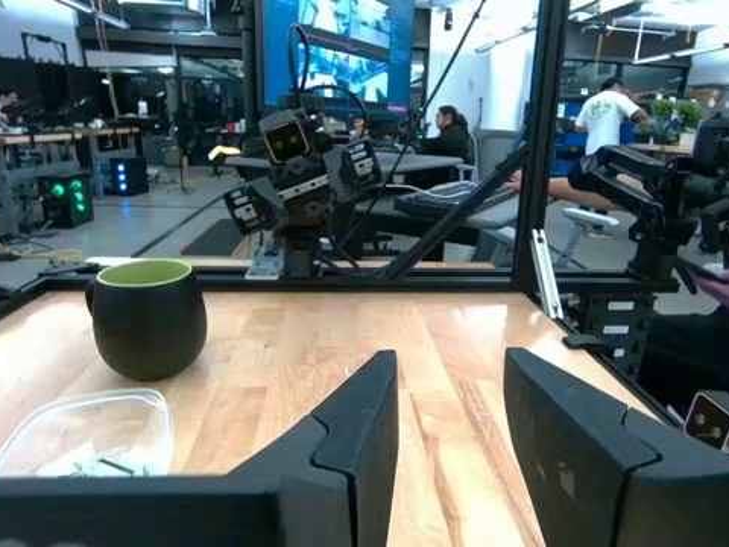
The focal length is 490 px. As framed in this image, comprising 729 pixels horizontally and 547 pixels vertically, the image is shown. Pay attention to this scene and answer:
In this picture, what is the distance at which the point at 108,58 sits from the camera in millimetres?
4912

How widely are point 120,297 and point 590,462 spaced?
1.546ft

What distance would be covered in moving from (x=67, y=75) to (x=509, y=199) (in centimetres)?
482.2

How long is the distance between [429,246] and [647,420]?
721 mm

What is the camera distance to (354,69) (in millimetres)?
1428

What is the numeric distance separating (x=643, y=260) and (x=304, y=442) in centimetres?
88.4

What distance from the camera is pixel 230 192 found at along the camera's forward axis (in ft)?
1.910

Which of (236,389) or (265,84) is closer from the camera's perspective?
(236,389)

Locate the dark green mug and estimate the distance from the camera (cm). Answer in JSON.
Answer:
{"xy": [148, 316], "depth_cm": 46.9}

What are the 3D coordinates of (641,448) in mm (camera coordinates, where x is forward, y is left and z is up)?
(59, -35, -22)

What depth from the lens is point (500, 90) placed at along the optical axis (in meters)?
4.101

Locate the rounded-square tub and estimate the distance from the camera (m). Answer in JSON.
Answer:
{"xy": [79, 433], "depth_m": 0.421}

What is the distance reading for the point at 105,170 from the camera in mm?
5019

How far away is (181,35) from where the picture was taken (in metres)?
4.927

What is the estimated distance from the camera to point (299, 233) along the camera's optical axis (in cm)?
76.6

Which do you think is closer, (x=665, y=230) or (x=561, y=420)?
(x=561, y=420)

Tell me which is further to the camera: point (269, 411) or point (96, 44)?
point (96, 44)

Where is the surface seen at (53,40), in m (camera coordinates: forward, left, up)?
(4.508, 2.708, 2.043)

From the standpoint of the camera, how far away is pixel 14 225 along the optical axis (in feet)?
12.599
